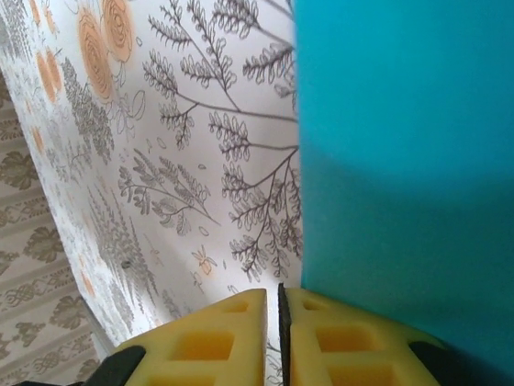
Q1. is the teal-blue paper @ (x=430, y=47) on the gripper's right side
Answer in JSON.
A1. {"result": true}

